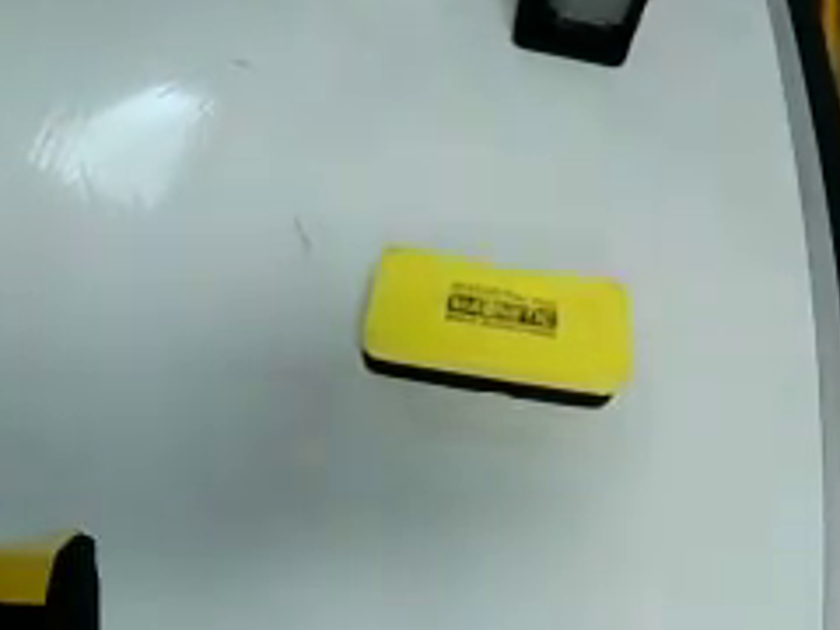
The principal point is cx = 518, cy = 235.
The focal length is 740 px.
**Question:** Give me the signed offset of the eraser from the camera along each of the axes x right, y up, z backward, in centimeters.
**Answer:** (-0.7, -4.1, -29.7)

